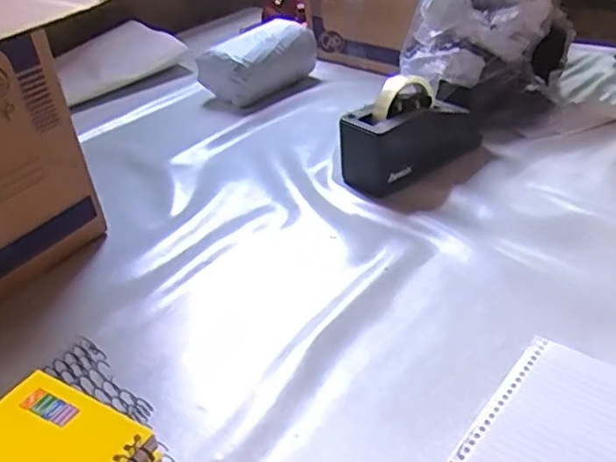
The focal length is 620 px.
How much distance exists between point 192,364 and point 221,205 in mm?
272

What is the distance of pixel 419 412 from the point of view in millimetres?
503

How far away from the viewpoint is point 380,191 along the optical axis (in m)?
0.770

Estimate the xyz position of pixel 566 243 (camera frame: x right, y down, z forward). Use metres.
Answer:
(0.279, 0.014, 0.670)

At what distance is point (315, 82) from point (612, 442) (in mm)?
853

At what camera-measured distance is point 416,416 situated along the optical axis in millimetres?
499

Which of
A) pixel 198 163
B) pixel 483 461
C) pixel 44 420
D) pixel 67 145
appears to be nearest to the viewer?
pixel 44 420

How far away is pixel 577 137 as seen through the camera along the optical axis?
33.10 inches

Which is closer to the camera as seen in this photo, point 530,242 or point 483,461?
point 483,461

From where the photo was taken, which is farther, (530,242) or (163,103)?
(163,103)

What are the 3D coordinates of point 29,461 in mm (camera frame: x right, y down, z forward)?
(-124, 103, 276)

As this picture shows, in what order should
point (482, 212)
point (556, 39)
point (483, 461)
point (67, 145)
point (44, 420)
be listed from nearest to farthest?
point (44, 420)
point (483, 461)
point (67, 145)
point (482, 212)
point (556, 39)

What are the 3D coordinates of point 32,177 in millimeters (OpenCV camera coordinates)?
(-283, -55, 636)

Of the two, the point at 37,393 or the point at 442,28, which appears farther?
the point at 442,28

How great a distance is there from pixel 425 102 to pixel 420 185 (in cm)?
10.9

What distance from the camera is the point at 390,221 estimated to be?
0.743 m

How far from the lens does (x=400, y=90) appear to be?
75.5cm

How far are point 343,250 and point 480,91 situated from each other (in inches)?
12.53

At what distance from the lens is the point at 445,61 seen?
0.867 metres

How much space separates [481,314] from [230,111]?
2.023 feet

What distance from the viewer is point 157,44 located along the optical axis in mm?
1217

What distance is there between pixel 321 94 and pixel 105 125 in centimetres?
36.5

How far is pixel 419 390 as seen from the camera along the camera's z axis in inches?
20.51
